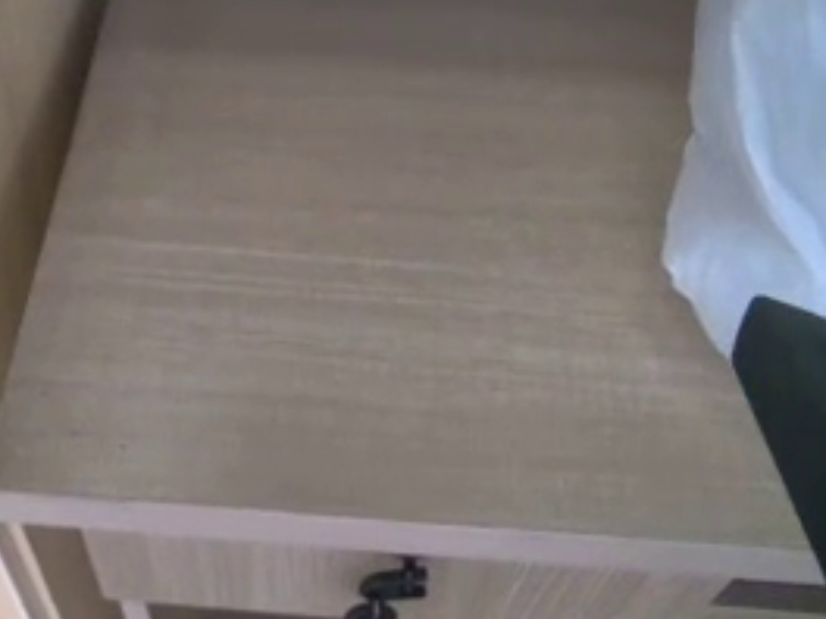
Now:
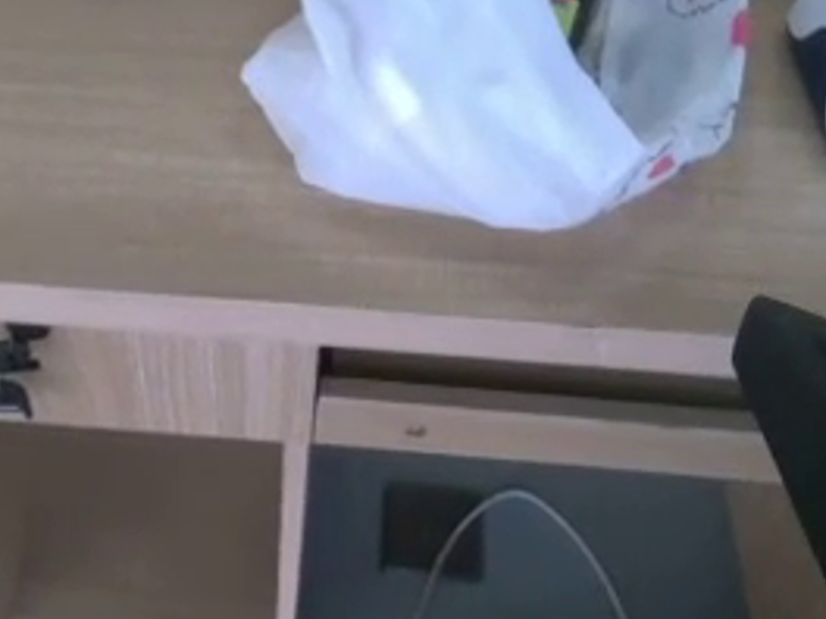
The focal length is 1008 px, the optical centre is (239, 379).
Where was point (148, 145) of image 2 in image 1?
[545, 338]
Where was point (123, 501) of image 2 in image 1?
hidden
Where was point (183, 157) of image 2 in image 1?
[588, 355]
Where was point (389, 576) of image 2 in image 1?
out of view
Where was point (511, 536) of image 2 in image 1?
out of view
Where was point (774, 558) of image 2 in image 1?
out of view
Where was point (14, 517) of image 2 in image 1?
out of view
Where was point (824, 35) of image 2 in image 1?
out of view
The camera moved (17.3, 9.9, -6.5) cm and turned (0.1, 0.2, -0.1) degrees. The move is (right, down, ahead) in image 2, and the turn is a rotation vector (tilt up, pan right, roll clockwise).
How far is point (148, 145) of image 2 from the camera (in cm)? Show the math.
Match in image 1: (545, 338)
Lens distortion: small
Corrected for the turn = (545, 338) rotated by (-0.1, -0.2, 0.1) degrees = (541, 340)
Disparity in x = 541 - 148 = 393 px
Pixels from centre = 541 - 239 = 302 px
Depth = (focal length * move right - pixels from centre * move ahead) / disparity = (1008 * 17.3 - 302 * (-6.5)) / 393 = (17438.4 - (-1963)) / 393 = 19401.4 / 393 = 49.4 cm
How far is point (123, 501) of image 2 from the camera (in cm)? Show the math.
Match in image 1: hidden, so can't triangulate
Depth: about 101.2 cm
